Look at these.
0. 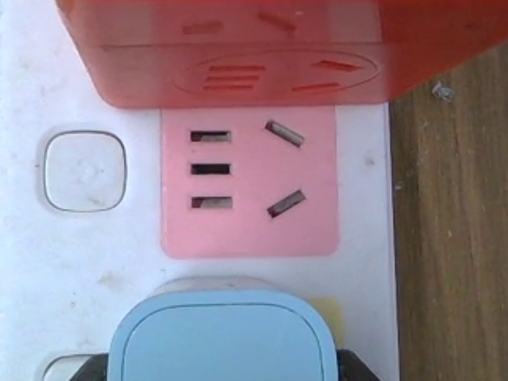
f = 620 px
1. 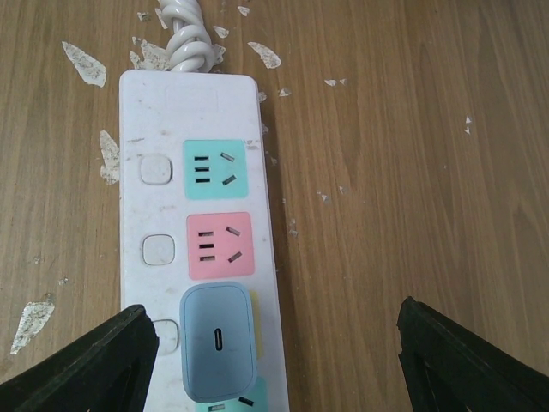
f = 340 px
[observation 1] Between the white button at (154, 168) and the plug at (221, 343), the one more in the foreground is the plug.
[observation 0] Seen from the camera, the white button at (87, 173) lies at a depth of 4.5 inches.
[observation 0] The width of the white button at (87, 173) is 0.6 inches.
